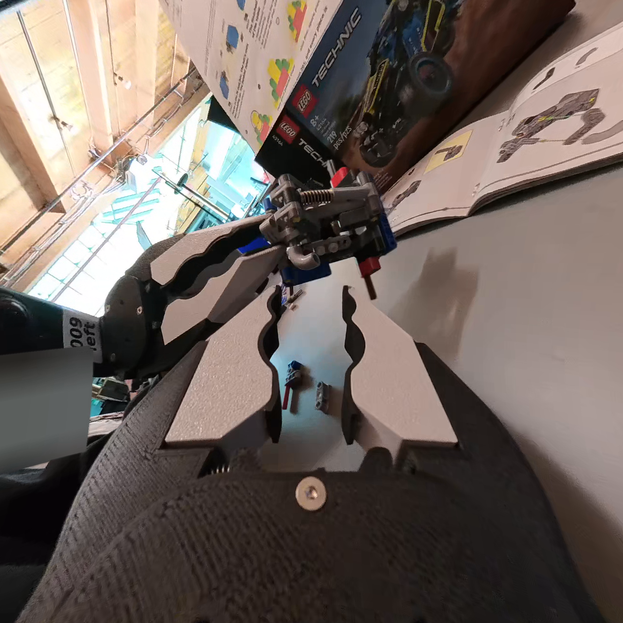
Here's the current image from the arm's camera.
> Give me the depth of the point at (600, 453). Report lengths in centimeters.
7.9 cm.
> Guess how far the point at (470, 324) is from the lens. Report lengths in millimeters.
136 mm.
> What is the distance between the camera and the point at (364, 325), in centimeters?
10.1 cm.
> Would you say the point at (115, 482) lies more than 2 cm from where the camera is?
Yes.
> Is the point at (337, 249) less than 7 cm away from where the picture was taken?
No.
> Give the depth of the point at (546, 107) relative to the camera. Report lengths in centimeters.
15.5 cm.
